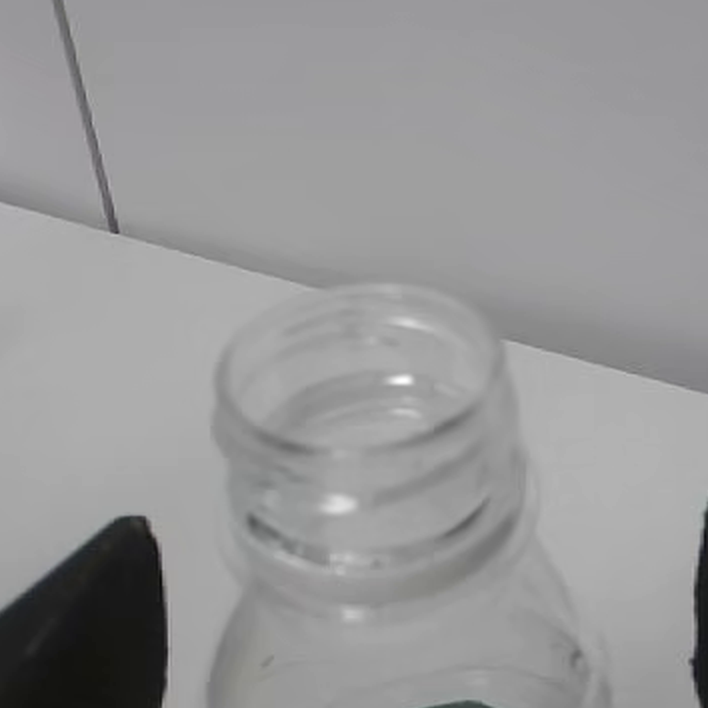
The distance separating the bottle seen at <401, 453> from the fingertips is 24.1 cm.
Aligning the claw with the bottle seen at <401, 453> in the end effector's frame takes 0.7 cm to the left and 10.8 cm down.
